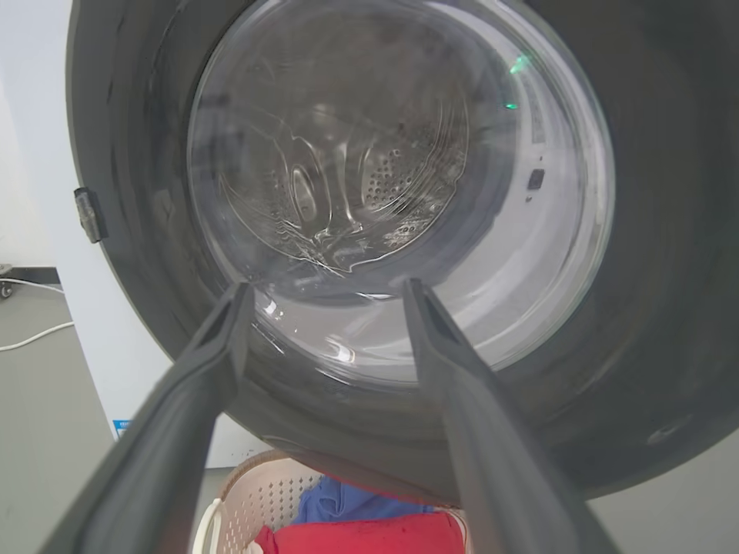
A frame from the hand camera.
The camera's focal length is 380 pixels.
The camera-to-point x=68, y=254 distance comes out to 342 mm.
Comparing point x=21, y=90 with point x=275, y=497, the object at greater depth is point x=275, y=497.
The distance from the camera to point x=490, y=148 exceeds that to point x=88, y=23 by 154 mm.
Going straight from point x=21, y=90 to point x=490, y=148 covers 414 mm.
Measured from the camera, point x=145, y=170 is 300 mm away.
